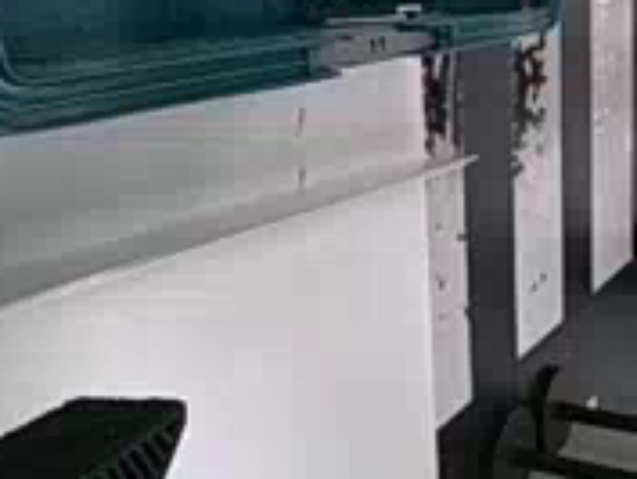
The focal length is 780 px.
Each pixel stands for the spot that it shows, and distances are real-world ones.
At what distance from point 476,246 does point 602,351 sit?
54.76 inches

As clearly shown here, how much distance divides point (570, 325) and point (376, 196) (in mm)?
2640

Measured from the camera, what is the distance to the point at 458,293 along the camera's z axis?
221.4 cm

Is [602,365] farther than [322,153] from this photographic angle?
Yes

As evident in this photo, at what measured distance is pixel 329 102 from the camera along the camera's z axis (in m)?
0.490

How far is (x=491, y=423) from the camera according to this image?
8.090 feet

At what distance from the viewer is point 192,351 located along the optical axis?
428mm

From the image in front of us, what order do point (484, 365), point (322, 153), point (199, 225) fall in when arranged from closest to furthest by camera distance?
point (199, 225)
point (322, 153)
point (484, 365)

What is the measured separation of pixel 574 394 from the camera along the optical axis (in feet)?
10.022

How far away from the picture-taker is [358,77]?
1.659 ft

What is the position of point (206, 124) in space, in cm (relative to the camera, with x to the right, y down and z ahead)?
(-5.5, -6.0, 41.9)

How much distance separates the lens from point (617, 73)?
3.171 meters

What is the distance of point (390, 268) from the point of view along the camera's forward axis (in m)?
0.556

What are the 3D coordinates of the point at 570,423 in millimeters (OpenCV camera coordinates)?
(968, 711, 2936)

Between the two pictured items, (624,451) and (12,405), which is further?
(624,451)

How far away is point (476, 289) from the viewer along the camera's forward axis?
2.308m

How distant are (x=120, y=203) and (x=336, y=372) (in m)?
0.201

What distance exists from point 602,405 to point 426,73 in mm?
2093

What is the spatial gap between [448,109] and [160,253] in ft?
5.835

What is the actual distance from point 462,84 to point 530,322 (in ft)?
3.113

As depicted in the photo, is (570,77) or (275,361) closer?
(275,361)

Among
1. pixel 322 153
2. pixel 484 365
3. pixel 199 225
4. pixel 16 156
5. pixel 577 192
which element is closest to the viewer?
pixel 16 156

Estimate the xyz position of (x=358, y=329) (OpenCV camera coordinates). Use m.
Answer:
(0.029, 0.060, 0.533)
